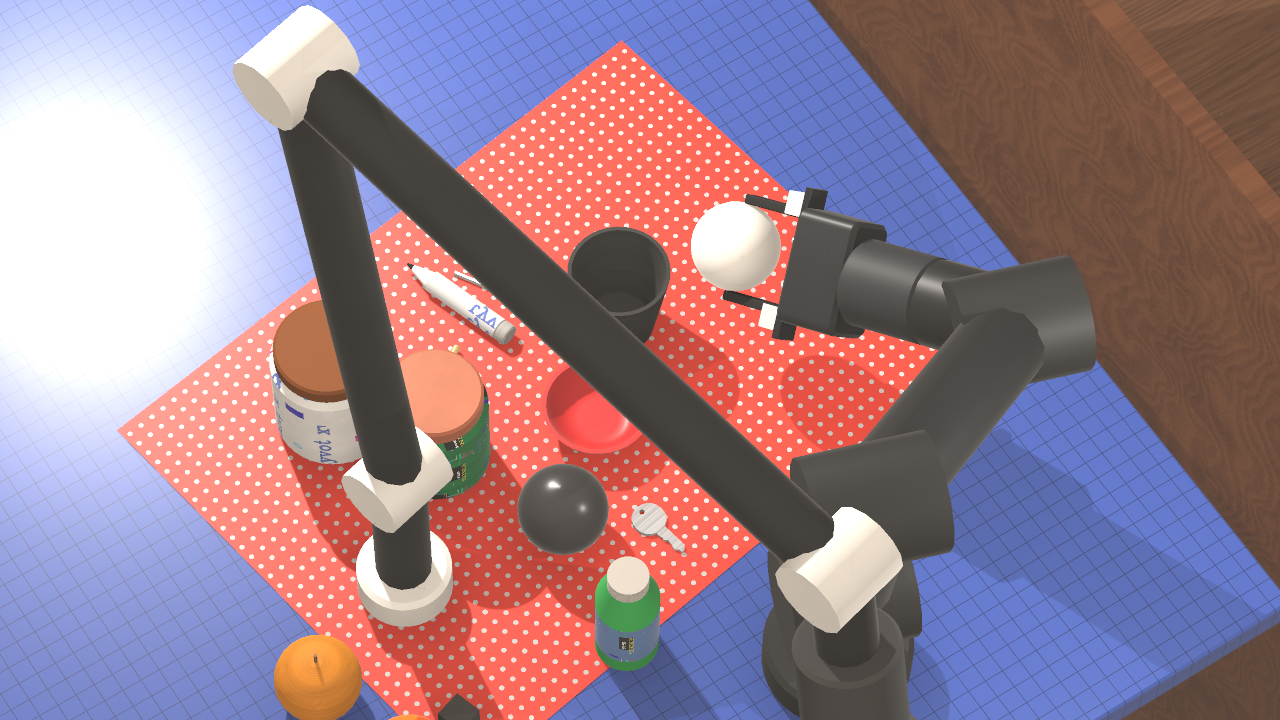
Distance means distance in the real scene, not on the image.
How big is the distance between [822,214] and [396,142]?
0.57 meters

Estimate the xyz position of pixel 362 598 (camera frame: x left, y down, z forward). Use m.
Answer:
(0.201, 0.173, 3.298)

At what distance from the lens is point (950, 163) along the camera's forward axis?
3.80m

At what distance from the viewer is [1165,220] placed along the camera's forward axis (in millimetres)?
3465

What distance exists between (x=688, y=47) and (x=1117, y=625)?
1.922 feet

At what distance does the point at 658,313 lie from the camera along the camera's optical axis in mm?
3397

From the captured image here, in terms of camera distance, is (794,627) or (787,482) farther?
(794,627)

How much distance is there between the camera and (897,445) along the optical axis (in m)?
3.00

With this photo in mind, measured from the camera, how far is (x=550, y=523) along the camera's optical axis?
10.771ft

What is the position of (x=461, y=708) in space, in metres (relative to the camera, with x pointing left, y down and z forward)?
(0.127, 0.248, 3.249)

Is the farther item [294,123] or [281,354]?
[281,354]

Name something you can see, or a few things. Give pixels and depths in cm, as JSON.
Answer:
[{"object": "bottle", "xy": [627, 615], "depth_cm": 321.7}, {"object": "ball", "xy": [563, 509], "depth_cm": 328.0}]

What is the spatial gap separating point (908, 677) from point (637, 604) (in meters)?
0.21

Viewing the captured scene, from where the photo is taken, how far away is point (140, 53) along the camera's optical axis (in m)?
3.54

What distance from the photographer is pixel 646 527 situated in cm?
334.1

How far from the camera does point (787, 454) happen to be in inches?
132.91

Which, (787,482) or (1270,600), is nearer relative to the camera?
(787,482)

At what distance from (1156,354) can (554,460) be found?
53.6cm
